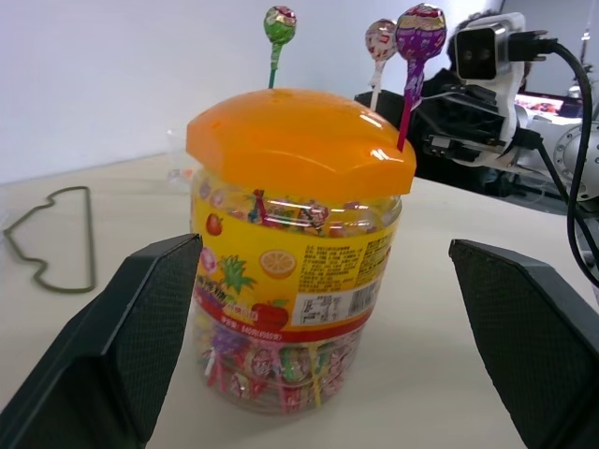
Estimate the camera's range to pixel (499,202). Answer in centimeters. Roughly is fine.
76 cm
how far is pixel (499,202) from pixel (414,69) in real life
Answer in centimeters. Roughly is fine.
68 cm
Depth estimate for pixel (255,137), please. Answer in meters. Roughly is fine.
0.17 m
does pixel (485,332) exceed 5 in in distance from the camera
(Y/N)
N
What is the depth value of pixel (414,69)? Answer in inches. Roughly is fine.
7 in
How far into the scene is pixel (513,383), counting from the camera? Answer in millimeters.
73 mm
